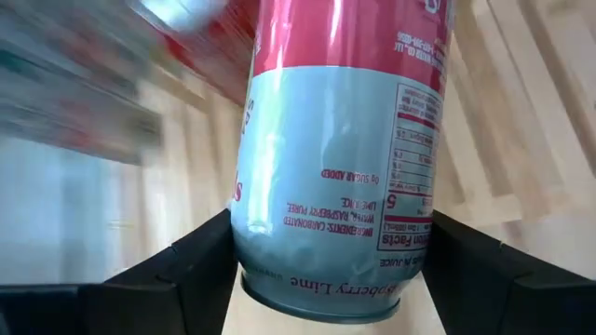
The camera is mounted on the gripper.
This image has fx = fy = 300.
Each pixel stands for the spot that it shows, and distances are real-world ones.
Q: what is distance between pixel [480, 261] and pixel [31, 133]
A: around 256 mm
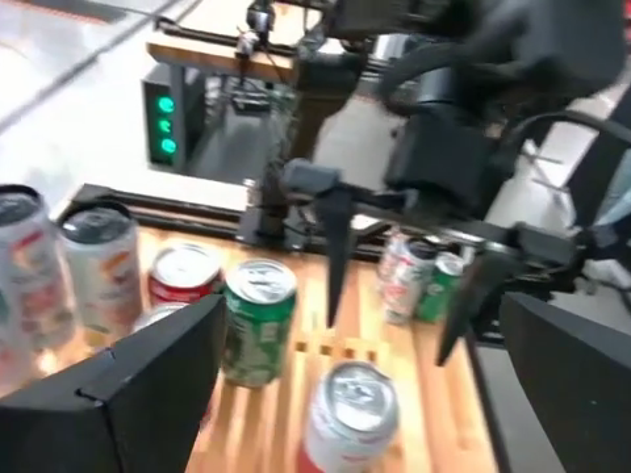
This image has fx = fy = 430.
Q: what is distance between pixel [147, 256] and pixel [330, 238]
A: around 573 mm
